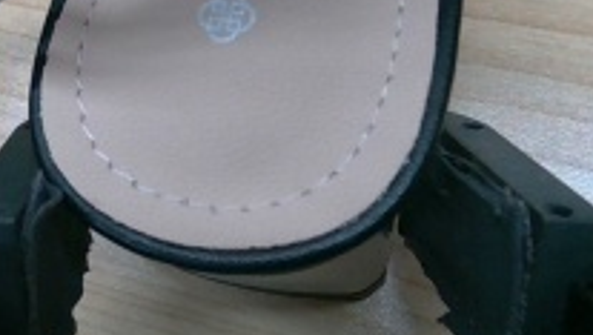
So how far away from us is the tan insole at x=262, y=61 in this picture? Measure in mm. Leave out the unit.
Answer: 74
Which lies at a shorter distance from the camera: the spot at x=21, y=113 or the spot at x=422, y=98?
Answer: spot at x=422, y=98
Find the distance between the spot at x=585, y=98 and the camera. Measure in mm. Leave out the unit.
Answer: 126
Depth to the spot at x=299, y=319, please. Measure in mm. Leave out the unit.
Answer: 118
What distance separates the spot at x=422, y=15 from the camera? Measure in mm. Leave out the unit.
Answer: 73
